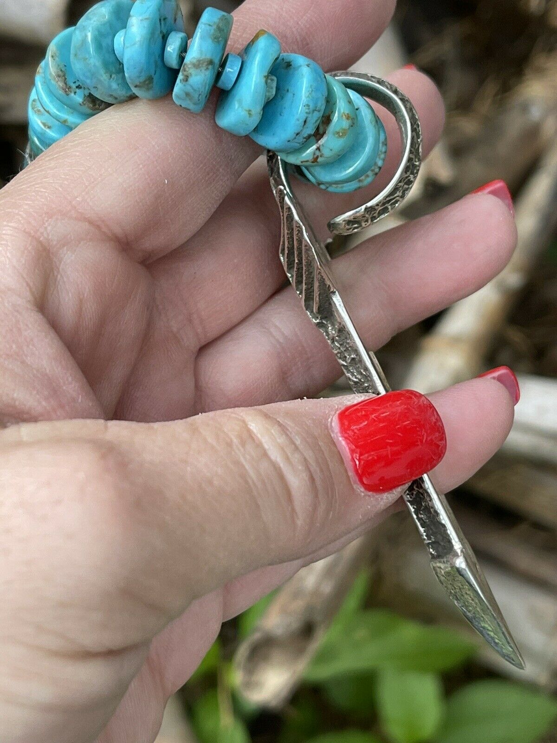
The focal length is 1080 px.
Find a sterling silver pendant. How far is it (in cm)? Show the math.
Pixel: (365, 362)
Endpoints: (334, 76), (508, 661)
Apparent size = √((508 − 334)² + (661 − 76)²) = 610 px
Actual size ≈ 11.3 cm
Depth = focal length × actual size ÷ apparent size = 1080 × 11.3 ÷ 610 = 20.0 cm
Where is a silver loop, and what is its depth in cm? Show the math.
Pixel: (406, 159)
Endpoints: (377, 221), (390, 82)
Apparent size = √((390 − 377)² + (221 − 82)²) = 140 px
Actual size ≈ 2.5 cm
Depth = focal length × actual size ÷ apparent size = 1080 × 2.5 ÷ 140 = 19.3 cm
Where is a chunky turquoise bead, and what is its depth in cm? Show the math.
Pixel: (249, 86)
Endpoints: (231, 132), (269, 33)
Apparent size = √((269 − 231)² + (132 − 33)²) = 106 px
Actual size ≈ 1.8 cm
Depth = focal length × actual size ÷ apparent size = 1080 × 1.8 ÷ 106 = 18.3 cm
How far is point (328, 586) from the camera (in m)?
0.259
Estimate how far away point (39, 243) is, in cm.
18.7
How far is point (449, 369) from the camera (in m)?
0.276
